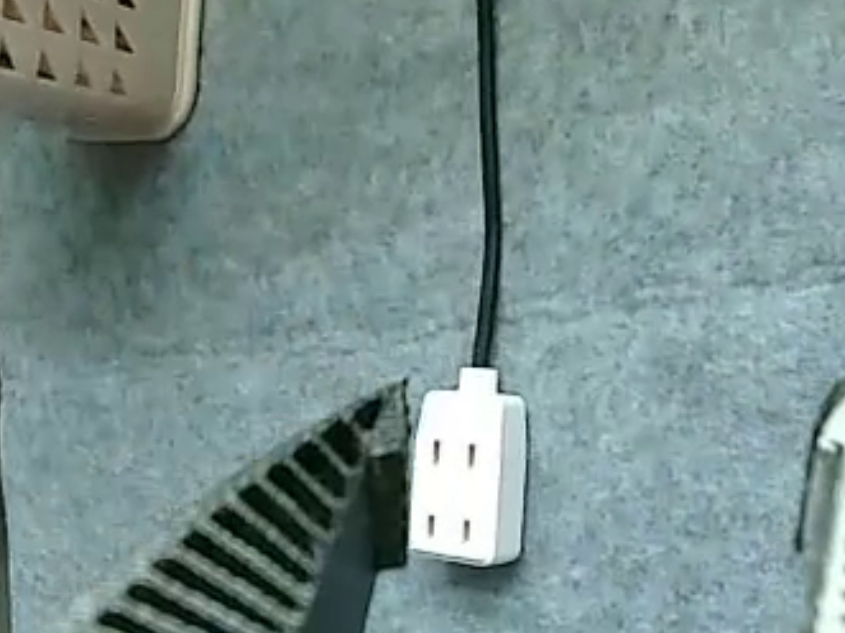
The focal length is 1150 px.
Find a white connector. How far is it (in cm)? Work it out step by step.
Pixel: (471, 427)
Edges: (465, 562), (473, 368)
Size in pixels = √((473 - 465)² + (562 - 368)²) = 194 px
Real size ≈ 5.5 cm
Distance from the camera = focal length × real size / size in pixels = 1150 × 5.5 / 194 = 32.6 cm
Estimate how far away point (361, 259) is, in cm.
37.7
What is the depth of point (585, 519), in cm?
33.2
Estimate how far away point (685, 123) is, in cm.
32.5
